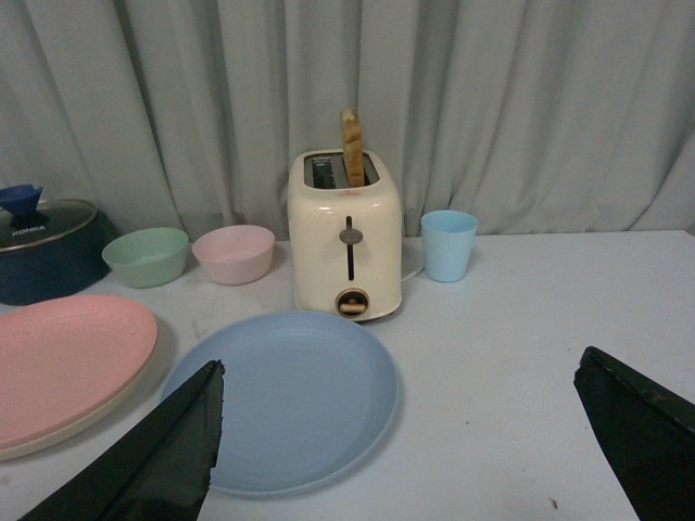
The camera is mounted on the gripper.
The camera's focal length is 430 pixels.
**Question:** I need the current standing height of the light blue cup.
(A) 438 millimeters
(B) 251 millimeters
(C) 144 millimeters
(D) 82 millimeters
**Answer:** D

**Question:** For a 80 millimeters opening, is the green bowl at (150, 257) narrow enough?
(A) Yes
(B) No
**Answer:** B

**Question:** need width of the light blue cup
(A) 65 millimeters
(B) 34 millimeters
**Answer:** A

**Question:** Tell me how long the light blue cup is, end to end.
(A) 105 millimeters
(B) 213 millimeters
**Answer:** A

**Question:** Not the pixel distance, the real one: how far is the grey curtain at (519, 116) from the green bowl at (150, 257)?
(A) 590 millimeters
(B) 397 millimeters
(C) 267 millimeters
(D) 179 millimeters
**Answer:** A

